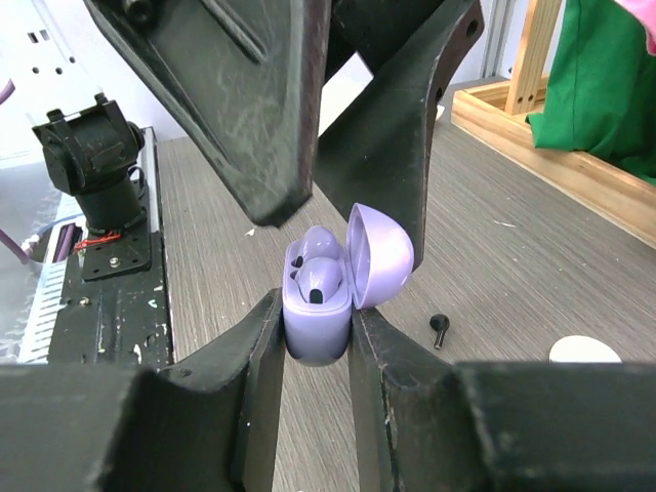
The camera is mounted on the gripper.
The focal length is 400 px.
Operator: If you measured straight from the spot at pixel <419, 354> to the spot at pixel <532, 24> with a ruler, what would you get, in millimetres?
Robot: 672 millimetres
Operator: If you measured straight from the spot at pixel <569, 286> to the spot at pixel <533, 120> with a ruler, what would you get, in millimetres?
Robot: 251 millimetres
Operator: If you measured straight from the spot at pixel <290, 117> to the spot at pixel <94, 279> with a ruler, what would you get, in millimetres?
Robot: 413 millimetres
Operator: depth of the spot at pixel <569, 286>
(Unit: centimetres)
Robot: 38.0 centimetres
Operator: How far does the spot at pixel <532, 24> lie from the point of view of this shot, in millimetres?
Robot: 581 millimetres
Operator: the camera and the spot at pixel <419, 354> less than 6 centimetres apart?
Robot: No
